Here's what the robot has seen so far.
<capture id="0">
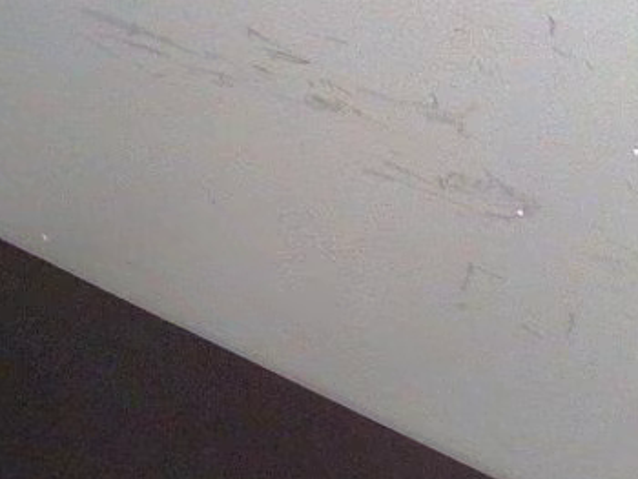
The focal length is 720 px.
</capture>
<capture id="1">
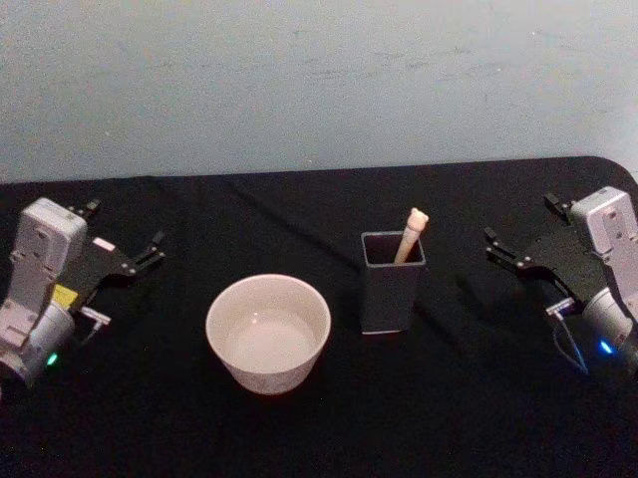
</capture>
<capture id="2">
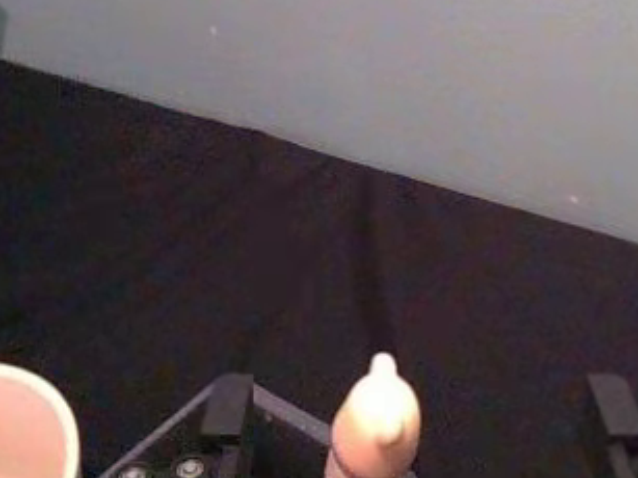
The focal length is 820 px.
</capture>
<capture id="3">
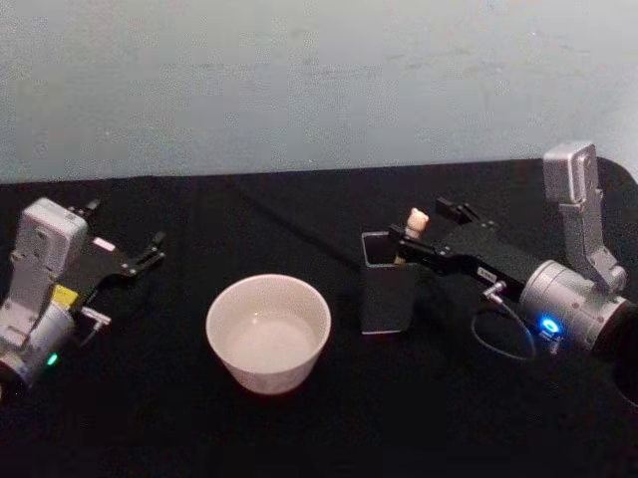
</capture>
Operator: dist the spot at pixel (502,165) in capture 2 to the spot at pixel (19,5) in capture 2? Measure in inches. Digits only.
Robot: 20.0
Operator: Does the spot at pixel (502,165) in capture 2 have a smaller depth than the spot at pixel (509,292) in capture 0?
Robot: No
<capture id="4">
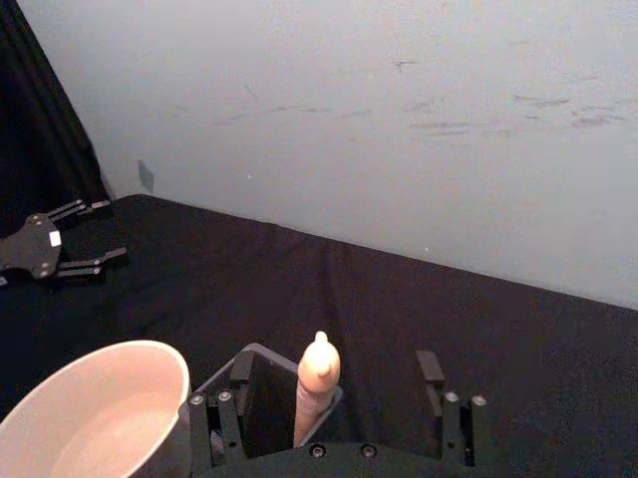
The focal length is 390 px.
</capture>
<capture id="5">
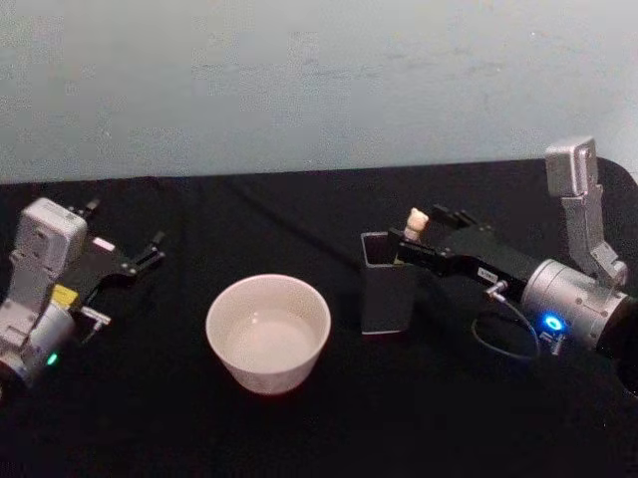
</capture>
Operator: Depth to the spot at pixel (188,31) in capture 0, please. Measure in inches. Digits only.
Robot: 15.7
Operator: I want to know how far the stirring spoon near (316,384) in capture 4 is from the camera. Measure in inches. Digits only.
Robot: 6.1
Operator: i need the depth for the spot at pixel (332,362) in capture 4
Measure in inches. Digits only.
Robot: 6.0
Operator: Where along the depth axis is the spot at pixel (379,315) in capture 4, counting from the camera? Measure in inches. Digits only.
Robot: 15.4
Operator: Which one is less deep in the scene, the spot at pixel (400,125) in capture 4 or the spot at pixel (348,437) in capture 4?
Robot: spot at pixel (348,437) in capture 4
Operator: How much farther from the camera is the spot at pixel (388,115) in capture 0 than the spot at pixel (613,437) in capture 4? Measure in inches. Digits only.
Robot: 5.4
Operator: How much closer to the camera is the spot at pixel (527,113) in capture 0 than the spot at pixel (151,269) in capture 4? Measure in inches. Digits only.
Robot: 7.2
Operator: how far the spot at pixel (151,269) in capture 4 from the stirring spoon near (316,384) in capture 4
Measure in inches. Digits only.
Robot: 18.3
